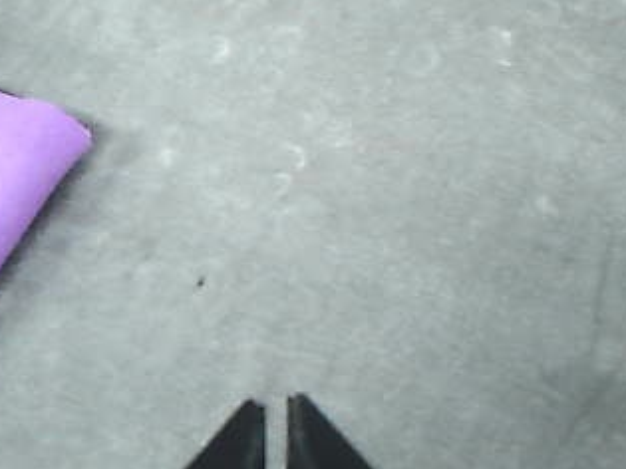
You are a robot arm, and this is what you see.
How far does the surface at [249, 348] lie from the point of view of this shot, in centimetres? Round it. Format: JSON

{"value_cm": 30}

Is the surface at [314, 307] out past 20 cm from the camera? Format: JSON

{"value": true}

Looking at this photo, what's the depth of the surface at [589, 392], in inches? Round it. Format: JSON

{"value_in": 11}

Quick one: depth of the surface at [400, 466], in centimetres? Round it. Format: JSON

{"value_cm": 27}

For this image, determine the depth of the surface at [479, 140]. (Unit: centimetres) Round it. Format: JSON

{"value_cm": 32}

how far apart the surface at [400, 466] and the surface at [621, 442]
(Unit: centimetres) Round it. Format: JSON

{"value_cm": 6}

